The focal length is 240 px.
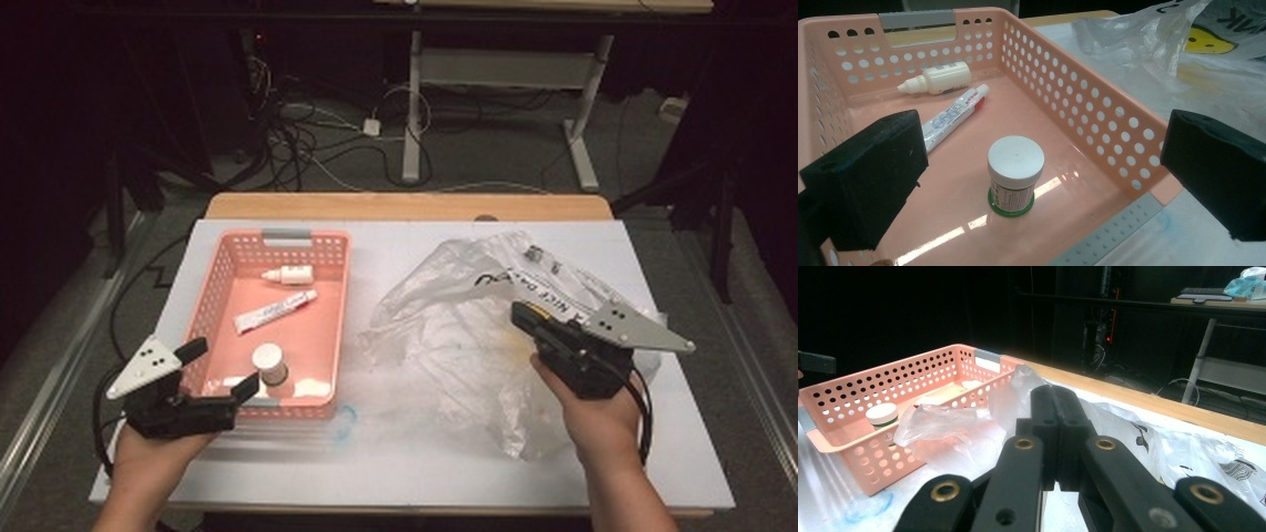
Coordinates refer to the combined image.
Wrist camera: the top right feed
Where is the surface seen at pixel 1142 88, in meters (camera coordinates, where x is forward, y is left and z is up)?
(0.371, -0.170, 0.070)

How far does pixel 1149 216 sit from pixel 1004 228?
110mm

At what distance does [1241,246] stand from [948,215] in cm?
24.6

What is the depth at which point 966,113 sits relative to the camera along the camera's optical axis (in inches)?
10.25

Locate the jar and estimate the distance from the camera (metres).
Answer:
(1014, 171), 0.160 metres

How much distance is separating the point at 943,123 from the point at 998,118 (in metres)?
0.063

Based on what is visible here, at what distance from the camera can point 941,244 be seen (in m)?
0.171

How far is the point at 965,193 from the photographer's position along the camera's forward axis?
0.204 meters

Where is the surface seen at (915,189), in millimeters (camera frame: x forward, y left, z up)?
(201, 98, -47)

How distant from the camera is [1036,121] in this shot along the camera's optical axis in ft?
0.929

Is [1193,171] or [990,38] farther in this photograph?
[990,38]

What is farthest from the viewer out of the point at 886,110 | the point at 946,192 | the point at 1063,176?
the point at 886,110

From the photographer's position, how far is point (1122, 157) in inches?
8.41

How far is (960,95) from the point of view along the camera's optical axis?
11.81 inches

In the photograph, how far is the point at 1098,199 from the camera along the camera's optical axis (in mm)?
217

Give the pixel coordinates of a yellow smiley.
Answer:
(1203, 42)

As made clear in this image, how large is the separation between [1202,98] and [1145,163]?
0.261 m

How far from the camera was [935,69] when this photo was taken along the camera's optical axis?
0.281 m

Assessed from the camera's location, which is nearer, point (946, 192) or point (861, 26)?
point (946, 192)
